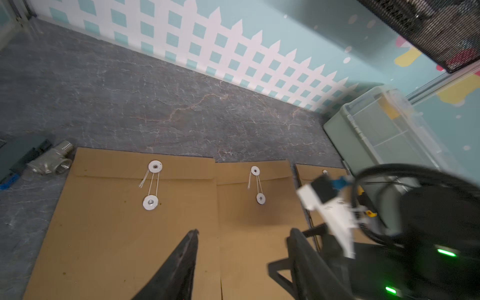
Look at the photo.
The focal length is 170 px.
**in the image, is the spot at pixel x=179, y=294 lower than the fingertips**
yes

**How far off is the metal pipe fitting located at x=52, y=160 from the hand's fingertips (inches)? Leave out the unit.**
13.9

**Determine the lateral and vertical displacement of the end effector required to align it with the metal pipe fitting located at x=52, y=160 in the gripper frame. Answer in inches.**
left 12.0 / down 2.1

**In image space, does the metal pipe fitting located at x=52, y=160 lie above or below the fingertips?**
above

